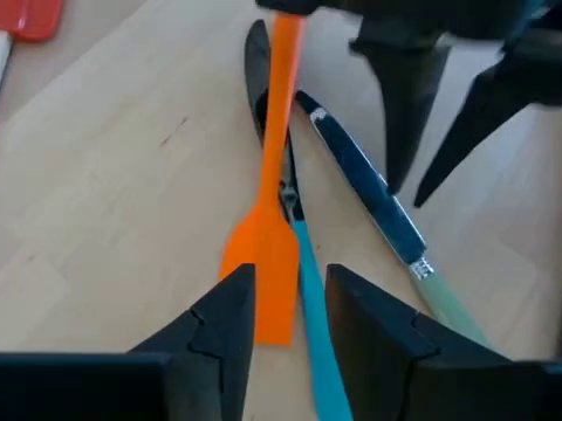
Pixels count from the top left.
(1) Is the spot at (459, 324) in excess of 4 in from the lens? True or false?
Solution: True.
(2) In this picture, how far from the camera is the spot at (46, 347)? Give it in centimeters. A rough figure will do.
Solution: About 17 cm.
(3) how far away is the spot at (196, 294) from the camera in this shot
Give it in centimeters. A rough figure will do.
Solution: About 19 cm.
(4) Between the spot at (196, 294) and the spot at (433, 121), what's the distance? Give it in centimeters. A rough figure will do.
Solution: About 17 cm.
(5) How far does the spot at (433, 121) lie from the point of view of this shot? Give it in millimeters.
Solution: About 235 mm.
